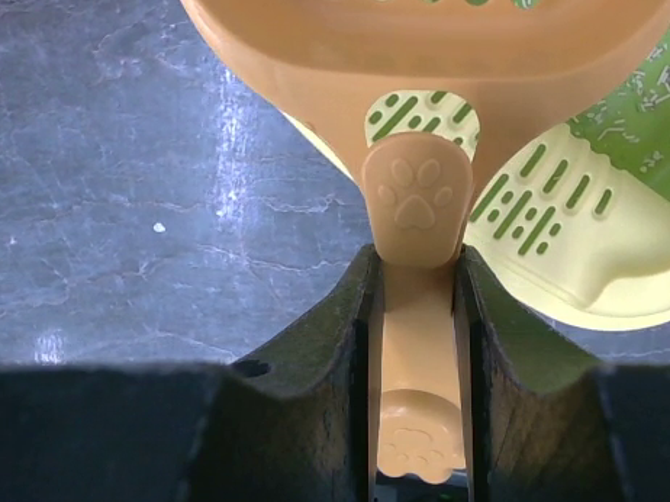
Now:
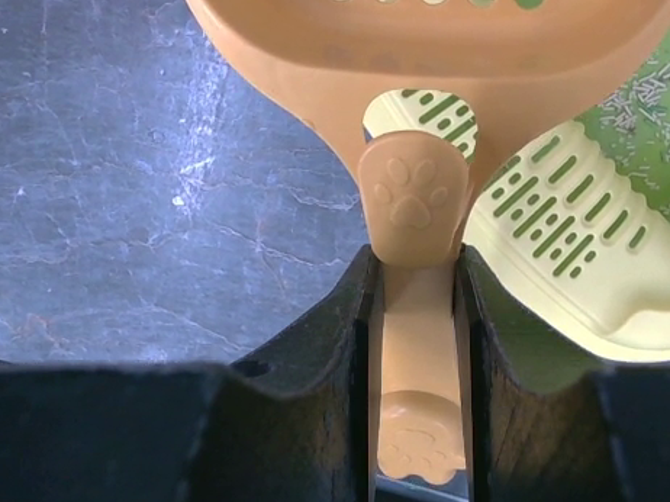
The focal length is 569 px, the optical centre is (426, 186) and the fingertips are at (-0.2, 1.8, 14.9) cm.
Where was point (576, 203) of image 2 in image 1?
[531, 176]
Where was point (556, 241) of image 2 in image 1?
[515, 219]
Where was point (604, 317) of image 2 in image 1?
[579, 289]
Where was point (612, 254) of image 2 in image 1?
[578, 223]
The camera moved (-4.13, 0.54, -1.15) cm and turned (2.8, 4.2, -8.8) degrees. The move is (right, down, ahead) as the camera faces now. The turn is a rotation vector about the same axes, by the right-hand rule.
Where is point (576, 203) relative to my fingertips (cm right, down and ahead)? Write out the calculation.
Same point in image 1: (531, 176)
Lens distortion: small
With the camera's turn undone = (531, 176) rotated by (-2.8, -4.2, 8.8) degrees = (487, 217)
Disparity in x = 487 - 576 = -89 px
Pixels from centre = 487 - 426 = 61 px
Depth = (focal length * move right - pixels from centre * move ahead) / disparity = (569 * (-4.13) - 61 * (-1.15)) / (-89) = (-2349.97 - (-70.15)) / (-89) = -2279.82 / (-89) = 25.6 cm
Right of the camera = (x - centre x) * depth / focal length = (576 - 426) * 25.6 / 569 = 6.7 cm
Down from the camera = (y - centre y) * depth / focal length = (203 - 186) * 25.6 / 569 = 0.8 cm
Offset = (right, down, depth) - fingertips = (6.7, 0.8, 25.6) - (-0.2, 1.8, 14.9) = (6.9, -1.0, 10.7) cm
Between the fingers? no
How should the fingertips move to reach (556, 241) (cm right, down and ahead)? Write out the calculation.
Same point in image 1: (515, 219)
Lens distortion: small
With the camera's turn undone = (515, 219) rotated by (-2.8, -4.2, 8.8) degrees = (465, 257)
Disparity in x = 465 - 556 = -91 px
Pixels from centre = 465 - 426 = 39 px
Depth = (focal length * move right - pixels from centre * move ahead) / disparity = (569 * (-4.13) - 39 * (-1.15)) / (-91) = (-2349.97 - (-44.85)) / (-91) = -2305.12 / (-91) = 25.3 cm
Right of the camera = (x - centre x) * depth / focal length = (556 - 426) * 25.3 / 569 = 5.8 cm
Down from the camera = (y - centre y) * depth / focal length = (241 - 186) * 25.3 / 569 = 2.4 cm
Offset = (right, down, depth) - fingertips = (5.8, 2.4, 25.3) - (-0.2, 1.8, 14.9) = (6.0, 0.6, 10.4) cm
Between the fingers? no
